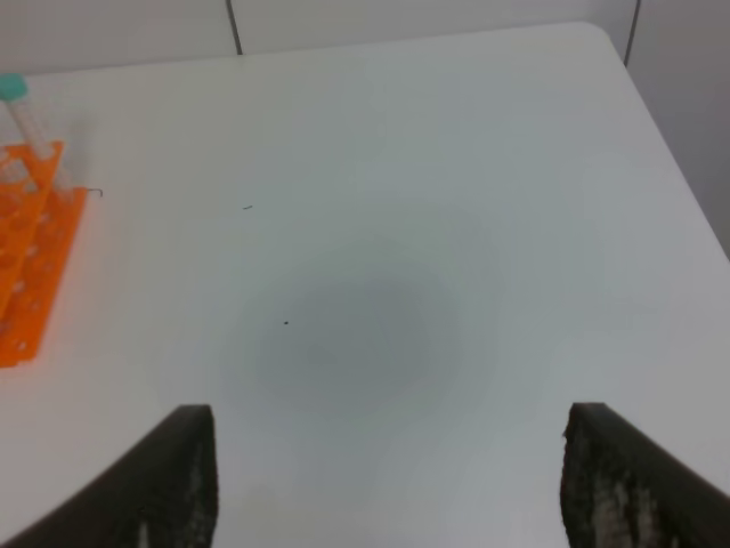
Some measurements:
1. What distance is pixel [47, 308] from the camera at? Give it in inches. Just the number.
18.8
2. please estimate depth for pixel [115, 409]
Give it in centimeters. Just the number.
43.1
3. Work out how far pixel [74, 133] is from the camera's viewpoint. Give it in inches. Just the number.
24.2
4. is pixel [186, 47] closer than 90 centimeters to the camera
yes
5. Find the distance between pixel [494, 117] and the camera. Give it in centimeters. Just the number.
60.4
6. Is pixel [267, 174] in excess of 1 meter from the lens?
no
